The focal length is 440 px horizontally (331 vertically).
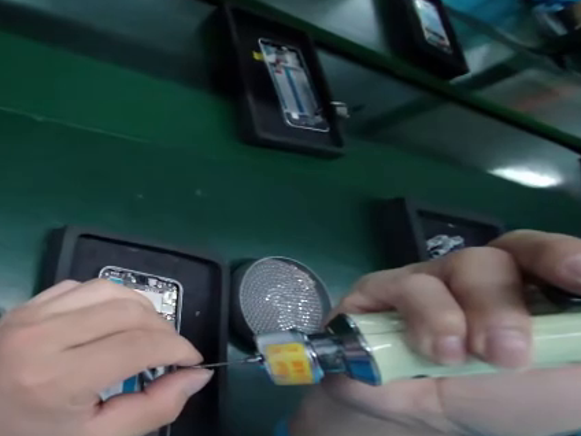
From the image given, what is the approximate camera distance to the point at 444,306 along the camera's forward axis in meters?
0.18

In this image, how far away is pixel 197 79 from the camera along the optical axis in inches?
20.03

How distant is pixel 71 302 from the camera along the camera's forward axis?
0.549 feet

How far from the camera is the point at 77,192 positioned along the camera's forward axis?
33.0 centimetres

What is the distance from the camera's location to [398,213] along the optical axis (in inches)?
28.27

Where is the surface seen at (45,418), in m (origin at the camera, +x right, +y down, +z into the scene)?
(-0.080, 0.098, 0.135)

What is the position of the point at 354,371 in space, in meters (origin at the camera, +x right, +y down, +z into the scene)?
(0.022, 0.074, 0.184)

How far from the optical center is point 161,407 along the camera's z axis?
17.1 centimetres

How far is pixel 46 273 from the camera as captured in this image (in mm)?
282

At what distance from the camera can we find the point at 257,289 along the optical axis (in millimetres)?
421

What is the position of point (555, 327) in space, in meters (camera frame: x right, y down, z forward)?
(0.076, 0.048, 0.192)

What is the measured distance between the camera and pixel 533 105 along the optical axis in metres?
1.60
